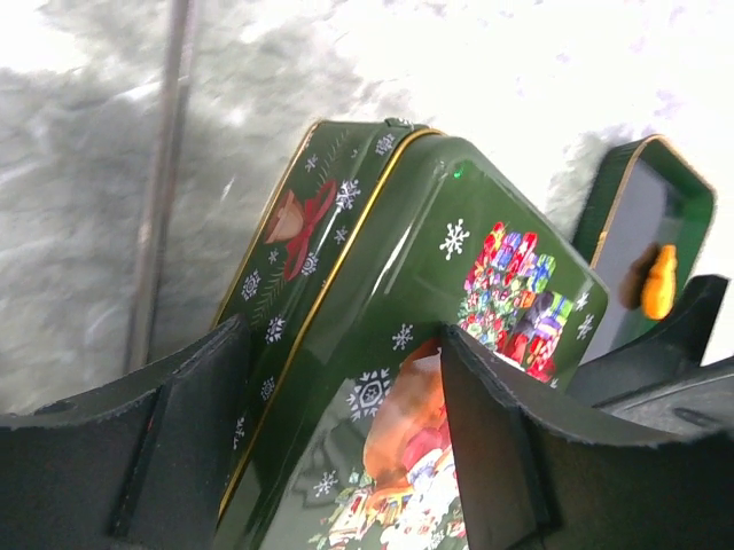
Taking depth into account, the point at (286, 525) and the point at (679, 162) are 34.9 cm apart.
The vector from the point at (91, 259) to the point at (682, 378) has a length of 22.4 cm.
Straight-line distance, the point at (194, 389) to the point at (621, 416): 16.4 cm.
